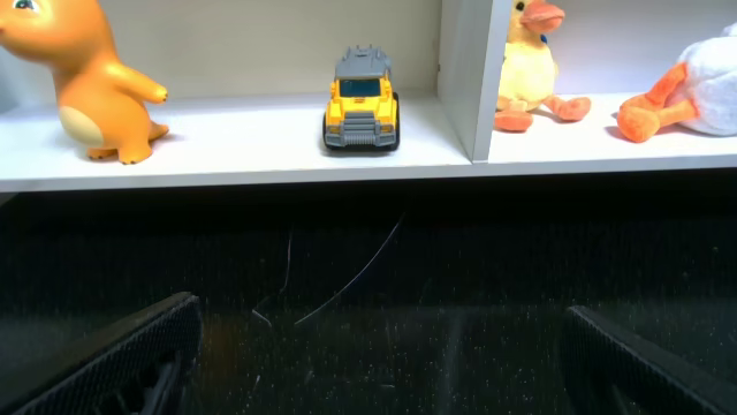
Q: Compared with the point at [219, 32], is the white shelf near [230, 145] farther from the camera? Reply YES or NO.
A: NO
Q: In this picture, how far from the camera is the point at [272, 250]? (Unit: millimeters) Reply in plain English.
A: The camera sees the point at [272, 250] at a depth of 362 mm.
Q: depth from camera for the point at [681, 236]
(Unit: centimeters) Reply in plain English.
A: The point at [681, 236] has a depth from the camera of 34.9 cm.
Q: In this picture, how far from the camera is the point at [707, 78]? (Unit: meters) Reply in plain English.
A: Seen from the camera, the point at [707, 78] lies at a depth of 0.287 m.
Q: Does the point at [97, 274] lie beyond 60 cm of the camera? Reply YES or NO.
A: NO
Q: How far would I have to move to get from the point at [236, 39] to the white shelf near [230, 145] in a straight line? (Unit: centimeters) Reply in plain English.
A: In the real scene, the point at [236, 39] and the white shelf near [230, 145] are separated by 16.1 cm, point to point.
